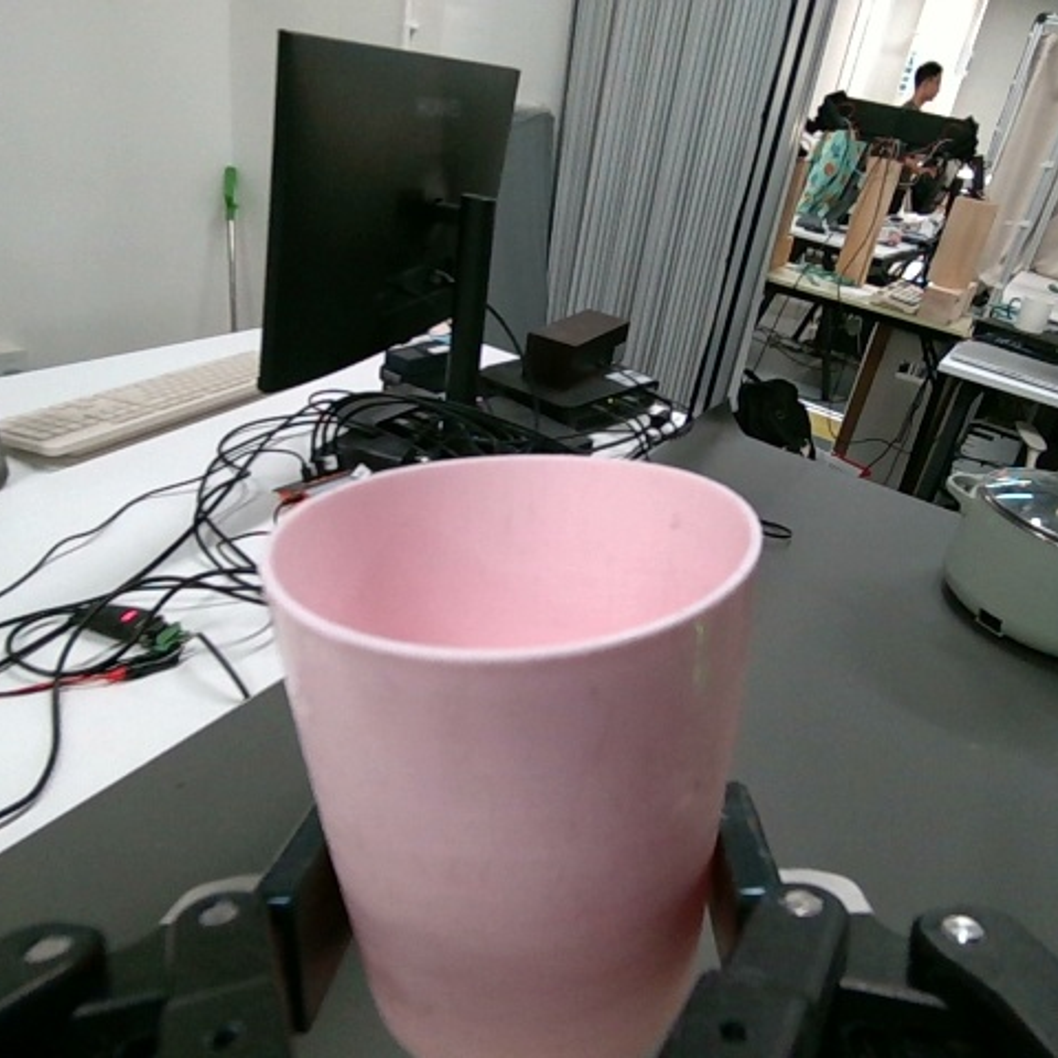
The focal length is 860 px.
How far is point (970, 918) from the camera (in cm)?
10.7
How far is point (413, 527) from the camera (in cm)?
14.6
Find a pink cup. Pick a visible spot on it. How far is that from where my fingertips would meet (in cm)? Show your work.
Where the fingertips would meet: pixel (537, 861), depth: about 16.4 cm
Pink cup: pixel (519, 739), depth: about 9.4 cm
Ahead = object depth - fingertip depth = 9.4 - 16.4 = -7.0 cm
Right of the fingertips: about 0.2 cm
Down from the fingertips: about -4.0 cm
Straight-line distance = sqrt(ahead^2 + right^2 + down^2) = sqrt((-7.0)^2 + 0.2^2 + (-4.0)^2) = 8.1 cm
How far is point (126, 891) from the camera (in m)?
0.503
